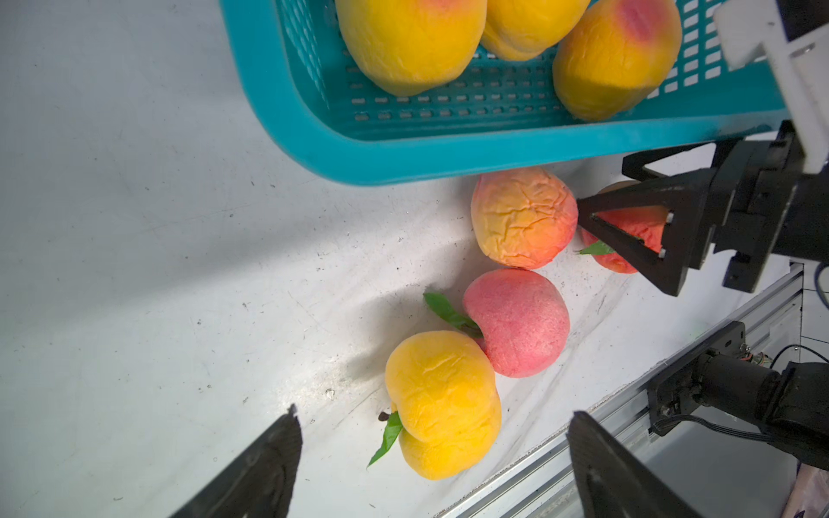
Say whether the peach at [514, 303] is left of the gripper. -> no
Looking at this photo, what's the depth of the peach at [514, 303] in cm? Just the number. -> 17.9
